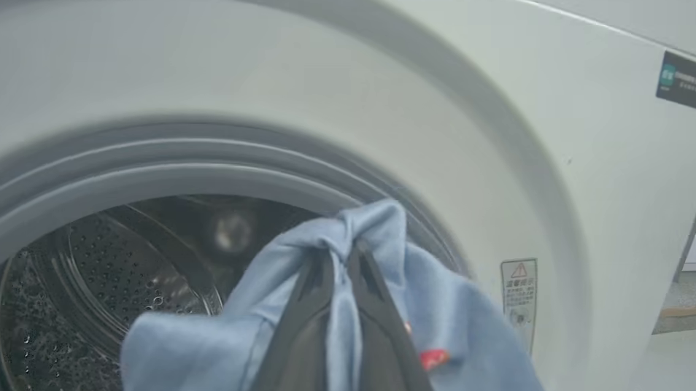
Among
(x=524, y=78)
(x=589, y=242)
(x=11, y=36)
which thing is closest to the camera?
(x=11, y=36)

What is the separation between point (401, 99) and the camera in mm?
159

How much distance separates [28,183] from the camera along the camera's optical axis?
134 mm

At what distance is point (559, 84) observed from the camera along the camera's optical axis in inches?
6.56

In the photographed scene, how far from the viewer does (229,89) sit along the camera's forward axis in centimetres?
14.3

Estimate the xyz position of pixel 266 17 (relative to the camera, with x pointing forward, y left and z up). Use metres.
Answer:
(0.138, 0.031, 0.067)

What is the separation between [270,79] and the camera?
0.14 meters

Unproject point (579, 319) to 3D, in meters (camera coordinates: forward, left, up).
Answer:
(0.213, -0.140, -0.075)

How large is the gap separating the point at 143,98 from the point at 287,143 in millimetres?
56

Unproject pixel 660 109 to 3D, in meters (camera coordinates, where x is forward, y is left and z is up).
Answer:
(0.185, -0.164, 0.046)

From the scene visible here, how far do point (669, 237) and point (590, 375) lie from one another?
3.90 inches

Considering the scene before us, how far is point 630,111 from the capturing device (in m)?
0.18

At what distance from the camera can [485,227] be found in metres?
0.19

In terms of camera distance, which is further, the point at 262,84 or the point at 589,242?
the point at 589,242

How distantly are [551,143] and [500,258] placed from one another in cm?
6.7

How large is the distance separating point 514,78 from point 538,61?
1.4 centimetres

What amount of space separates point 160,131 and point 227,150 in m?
0.03

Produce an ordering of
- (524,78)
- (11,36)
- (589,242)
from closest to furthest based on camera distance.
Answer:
1. (11,36)
2. (524,78)
3. (589,242)

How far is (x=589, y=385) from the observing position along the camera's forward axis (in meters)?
0.23

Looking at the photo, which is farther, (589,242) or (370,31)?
(589,242)

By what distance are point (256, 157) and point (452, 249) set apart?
0.11 meters

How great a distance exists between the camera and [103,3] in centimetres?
12.6

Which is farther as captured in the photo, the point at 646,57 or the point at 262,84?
the point at 646,57
